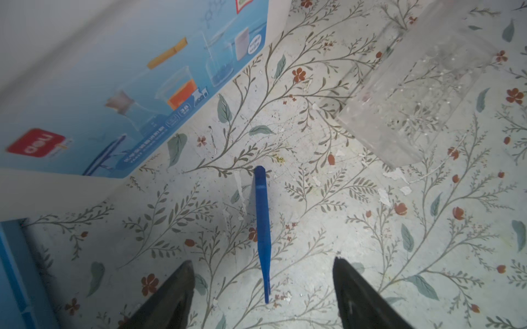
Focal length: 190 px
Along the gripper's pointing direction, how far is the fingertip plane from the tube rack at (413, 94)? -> Around 0.148 meters.
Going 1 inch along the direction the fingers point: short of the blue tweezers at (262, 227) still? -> Yes.
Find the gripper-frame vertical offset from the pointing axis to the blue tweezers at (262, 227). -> 0.035 meters down.
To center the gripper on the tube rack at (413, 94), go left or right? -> Right.
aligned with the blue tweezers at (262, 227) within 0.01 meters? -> No.
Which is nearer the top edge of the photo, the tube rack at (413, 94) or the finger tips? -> The tube rack at (413, 94).
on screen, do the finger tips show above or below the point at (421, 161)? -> Below.
